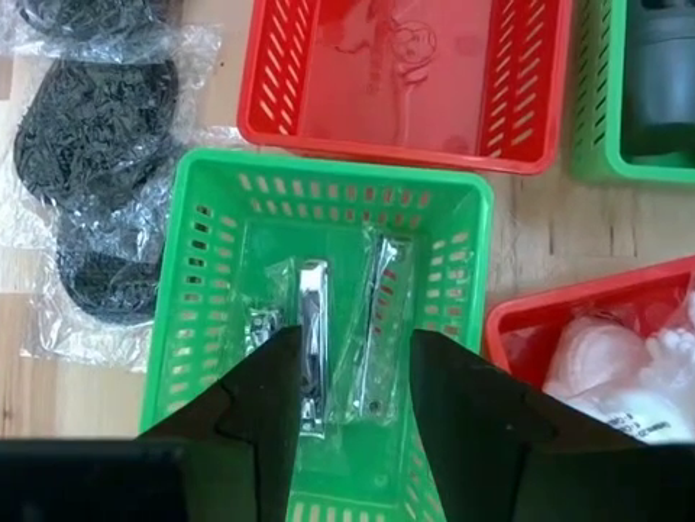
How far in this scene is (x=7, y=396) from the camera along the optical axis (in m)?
0.217

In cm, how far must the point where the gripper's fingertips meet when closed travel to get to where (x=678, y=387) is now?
10.2

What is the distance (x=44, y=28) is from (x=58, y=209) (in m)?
0.094

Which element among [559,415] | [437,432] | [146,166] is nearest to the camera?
[559,415]

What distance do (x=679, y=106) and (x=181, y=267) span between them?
0.639 ft

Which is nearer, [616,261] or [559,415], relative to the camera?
[559,415]

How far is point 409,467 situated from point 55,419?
0.552 feet

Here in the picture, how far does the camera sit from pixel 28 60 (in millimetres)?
232

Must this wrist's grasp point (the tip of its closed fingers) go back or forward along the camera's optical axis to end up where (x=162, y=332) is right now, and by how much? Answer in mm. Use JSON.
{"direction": "forward", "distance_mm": 53}

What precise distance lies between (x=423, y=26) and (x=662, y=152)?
0.119 m

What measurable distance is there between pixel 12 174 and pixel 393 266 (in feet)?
0.647

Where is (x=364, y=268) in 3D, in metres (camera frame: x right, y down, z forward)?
(0.007, 0.004, 0.212)

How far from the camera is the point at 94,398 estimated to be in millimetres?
217

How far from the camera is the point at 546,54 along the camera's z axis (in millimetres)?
176

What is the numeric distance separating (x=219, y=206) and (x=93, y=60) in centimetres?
10.6

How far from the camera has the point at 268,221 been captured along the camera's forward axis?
0.717 feet

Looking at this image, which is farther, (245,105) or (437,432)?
(245,105)

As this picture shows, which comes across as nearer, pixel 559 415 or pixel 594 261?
pixel 559 415

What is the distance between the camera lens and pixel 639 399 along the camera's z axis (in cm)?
14.3

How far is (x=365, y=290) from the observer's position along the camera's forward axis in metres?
0.209

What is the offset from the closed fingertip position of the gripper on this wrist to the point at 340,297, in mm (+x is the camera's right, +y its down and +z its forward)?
(-5, -2, 105)

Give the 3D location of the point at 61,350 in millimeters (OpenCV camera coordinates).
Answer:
(-139, 43, 217)

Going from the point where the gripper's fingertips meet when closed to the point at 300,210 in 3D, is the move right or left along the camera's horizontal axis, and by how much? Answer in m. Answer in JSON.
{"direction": "left", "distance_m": 0.023}

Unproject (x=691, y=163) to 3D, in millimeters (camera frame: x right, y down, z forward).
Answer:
(151, -43, 218)

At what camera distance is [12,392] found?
217mm

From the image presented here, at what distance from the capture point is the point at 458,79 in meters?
0.228

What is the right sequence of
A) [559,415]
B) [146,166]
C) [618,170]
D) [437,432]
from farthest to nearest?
[146,166]
[618,170]
[437,432]
[559,415]
